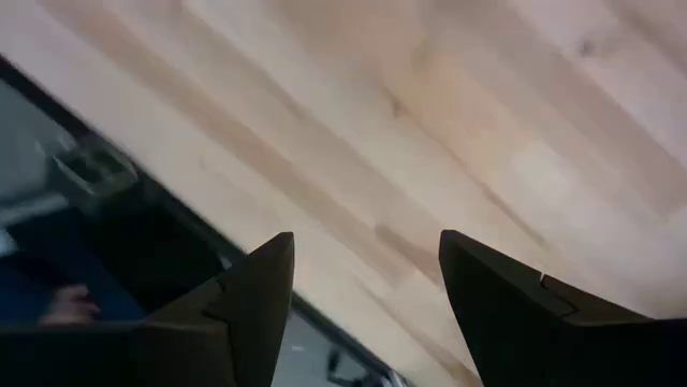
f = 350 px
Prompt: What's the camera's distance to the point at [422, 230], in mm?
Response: Roughly 278 millimetres.

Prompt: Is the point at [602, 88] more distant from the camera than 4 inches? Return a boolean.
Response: True

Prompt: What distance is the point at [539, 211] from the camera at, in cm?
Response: The point at [539, 211] sits about 25.3 centimetres away.

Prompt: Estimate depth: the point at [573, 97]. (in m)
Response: It's about 0.223 metres away.

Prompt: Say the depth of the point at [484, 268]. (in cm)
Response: Close to 8.0 centimetres.

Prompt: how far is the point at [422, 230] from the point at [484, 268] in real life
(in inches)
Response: About 7.9 inches apart.

